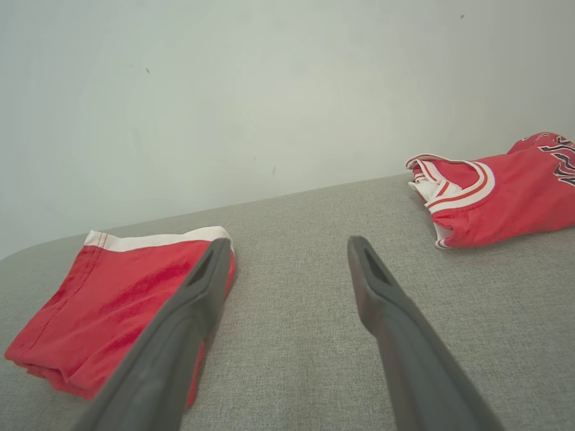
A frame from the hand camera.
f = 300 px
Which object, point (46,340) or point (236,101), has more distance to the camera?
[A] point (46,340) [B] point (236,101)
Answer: B
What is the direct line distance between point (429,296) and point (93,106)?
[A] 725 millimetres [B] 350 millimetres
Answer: A
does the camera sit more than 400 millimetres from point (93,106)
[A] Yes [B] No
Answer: A
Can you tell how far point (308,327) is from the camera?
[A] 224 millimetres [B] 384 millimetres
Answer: A
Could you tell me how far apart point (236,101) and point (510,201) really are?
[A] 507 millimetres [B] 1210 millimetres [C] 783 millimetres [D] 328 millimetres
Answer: A
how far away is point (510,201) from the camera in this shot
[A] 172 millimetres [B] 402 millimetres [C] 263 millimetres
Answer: C
